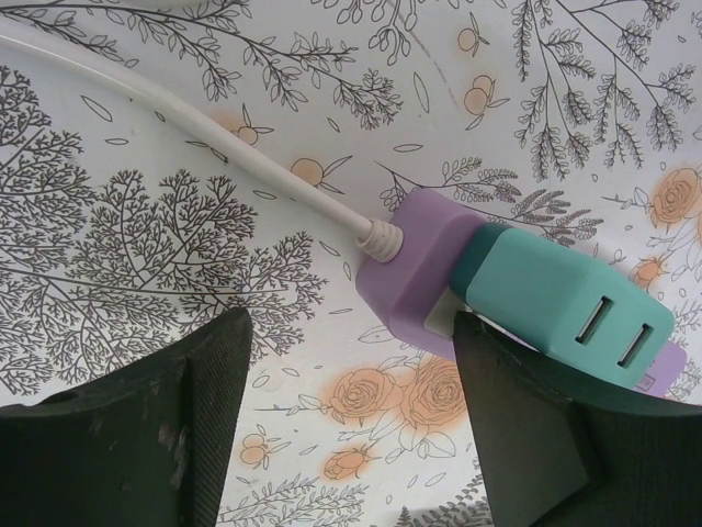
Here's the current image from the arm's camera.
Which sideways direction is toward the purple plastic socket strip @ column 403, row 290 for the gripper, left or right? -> right
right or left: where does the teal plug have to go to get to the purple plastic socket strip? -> left
